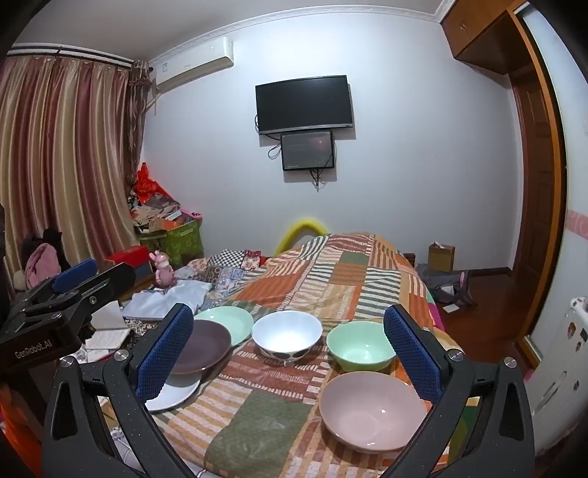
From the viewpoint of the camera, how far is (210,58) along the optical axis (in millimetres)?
1406

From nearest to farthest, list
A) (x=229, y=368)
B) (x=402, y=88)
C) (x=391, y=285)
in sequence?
(x=229, y=368), (x=391, y=285), (x=402, y=88)

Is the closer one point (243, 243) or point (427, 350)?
point (427, 350)

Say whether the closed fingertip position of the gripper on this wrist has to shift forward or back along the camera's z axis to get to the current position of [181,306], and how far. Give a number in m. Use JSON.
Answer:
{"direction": "back", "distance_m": 0.024}

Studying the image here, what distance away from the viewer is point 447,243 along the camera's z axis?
1.613 metres

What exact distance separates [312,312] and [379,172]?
137.5cm

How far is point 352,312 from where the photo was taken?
0.599 metres

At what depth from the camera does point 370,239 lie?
39.38 inches

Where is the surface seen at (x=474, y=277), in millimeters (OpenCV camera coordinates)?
(1811, 323, 1632)

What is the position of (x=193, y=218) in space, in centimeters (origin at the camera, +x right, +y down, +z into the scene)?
(-86.9, -23.9, 197.3)

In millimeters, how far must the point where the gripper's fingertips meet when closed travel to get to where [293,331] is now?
399

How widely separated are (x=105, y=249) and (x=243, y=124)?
5.121ft

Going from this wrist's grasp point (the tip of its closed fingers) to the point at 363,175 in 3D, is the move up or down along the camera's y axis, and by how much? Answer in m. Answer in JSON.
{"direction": "up", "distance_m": 0.560}

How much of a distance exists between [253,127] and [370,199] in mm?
1113

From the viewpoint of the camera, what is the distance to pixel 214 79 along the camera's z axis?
1606 mm

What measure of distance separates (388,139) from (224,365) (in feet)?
5.779

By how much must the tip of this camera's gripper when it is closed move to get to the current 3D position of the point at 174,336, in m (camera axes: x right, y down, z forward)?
(-0.055, 0.007, -0.037)

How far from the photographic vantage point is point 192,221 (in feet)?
6.341

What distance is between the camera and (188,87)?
167.0 cm

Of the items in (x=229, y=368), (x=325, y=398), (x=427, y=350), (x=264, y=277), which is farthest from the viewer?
(x=264, y=277)

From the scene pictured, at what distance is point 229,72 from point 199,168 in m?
0.949

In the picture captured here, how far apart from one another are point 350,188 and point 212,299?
1.280 m

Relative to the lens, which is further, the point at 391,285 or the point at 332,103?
the point at 332,103

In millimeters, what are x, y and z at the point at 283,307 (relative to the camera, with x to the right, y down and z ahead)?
(-12, 184, 646)

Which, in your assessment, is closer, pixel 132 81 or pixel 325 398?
pixel 325 398

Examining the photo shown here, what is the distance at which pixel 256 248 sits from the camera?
6.594 feet

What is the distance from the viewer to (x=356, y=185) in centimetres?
166.2
